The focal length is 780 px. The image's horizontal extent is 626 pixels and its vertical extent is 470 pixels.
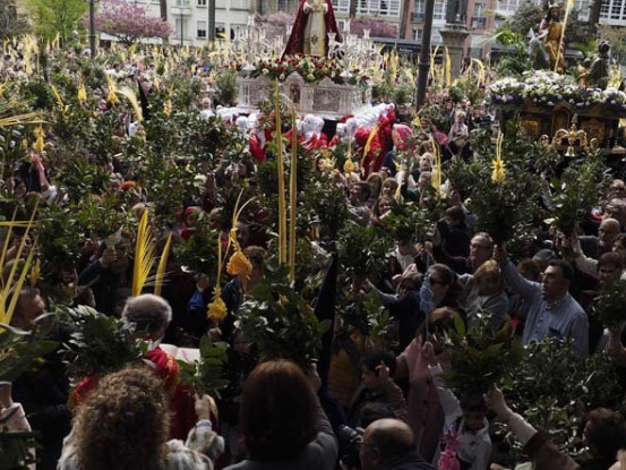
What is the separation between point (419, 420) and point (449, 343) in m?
1.04

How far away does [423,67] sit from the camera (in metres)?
14.0

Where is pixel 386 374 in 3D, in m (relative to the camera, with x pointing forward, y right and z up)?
(4.12, 0.39, -0.73)

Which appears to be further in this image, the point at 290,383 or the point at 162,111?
the point at 162,111

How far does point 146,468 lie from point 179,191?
463 centimetres

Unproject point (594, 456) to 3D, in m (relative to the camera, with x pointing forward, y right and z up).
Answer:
(3.03, 1.11, -0.88)

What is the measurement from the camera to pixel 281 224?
422 centimetres

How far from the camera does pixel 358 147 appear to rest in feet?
41.1

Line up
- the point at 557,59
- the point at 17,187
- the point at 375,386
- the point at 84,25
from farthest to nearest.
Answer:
the point at 84,25, the point at 557,59, the point at 17,187, the point at 375,386

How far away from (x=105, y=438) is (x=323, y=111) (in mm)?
15259

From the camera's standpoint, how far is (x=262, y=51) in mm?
20195

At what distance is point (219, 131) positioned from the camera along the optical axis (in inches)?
406

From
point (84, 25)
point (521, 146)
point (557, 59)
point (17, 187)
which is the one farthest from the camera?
point (84, 25)

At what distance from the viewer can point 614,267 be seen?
526 centimetres

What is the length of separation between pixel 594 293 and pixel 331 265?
1979 mm

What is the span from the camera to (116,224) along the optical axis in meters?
6.00

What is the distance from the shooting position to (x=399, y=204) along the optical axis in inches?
257

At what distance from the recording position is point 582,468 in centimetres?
306

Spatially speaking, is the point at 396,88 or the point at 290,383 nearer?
the point at 290,383

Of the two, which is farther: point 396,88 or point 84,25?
point 84,25

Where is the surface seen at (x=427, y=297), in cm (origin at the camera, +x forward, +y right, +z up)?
(521, 77, -42)

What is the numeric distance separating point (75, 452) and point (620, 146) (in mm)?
13511

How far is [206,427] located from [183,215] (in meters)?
4.16
